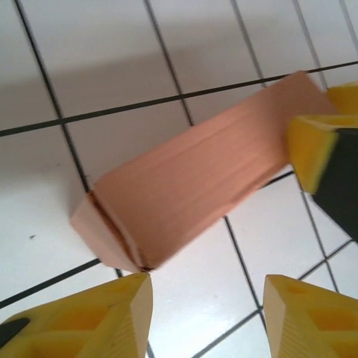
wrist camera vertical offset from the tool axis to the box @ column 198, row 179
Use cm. 1.4 cm up
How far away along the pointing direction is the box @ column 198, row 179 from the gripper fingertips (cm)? 5.0 cm
